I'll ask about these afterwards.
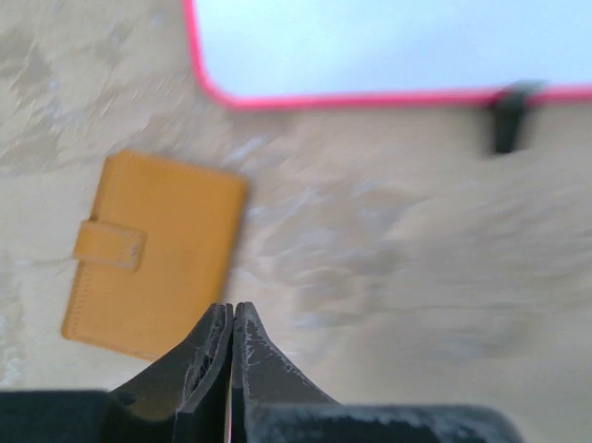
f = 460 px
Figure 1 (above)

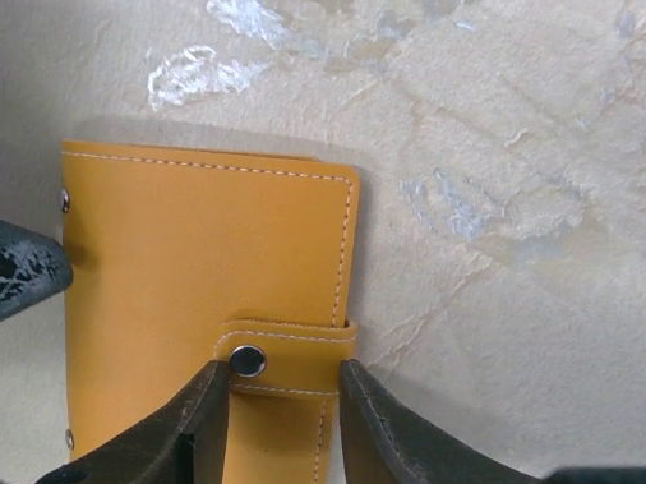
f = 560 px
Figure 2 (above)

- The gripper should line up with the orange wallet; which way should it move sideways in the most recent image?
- left
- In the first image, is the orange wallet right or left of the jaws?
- left
